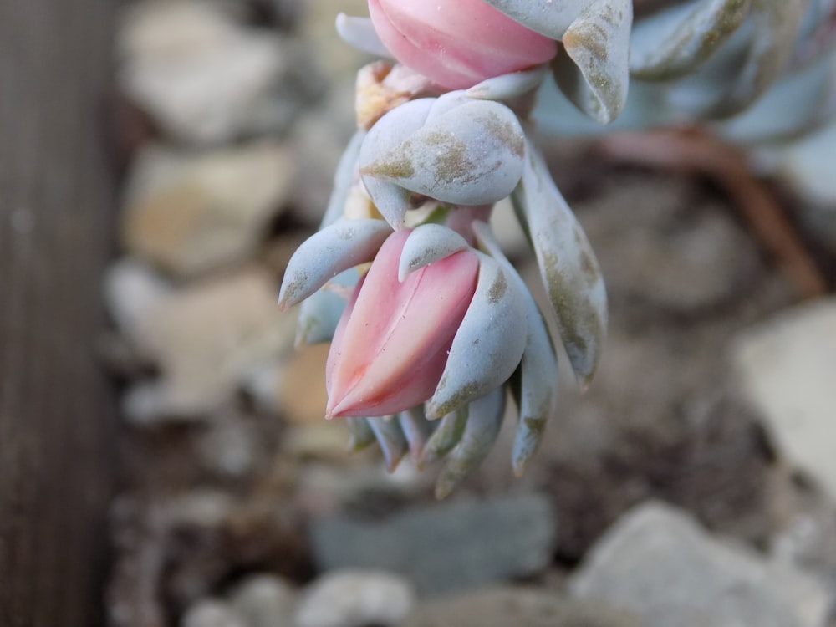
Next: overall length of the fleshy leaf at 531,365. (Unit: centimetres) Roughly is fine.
2 cm

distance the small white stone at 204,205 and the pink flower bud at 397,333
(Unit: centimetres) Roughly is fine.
9 cm

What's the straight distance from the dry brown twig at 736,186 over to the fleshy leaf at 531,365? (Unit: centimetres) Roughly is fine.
7 cm

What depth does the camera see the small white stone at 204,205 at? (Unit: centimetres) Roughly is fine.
17 cm

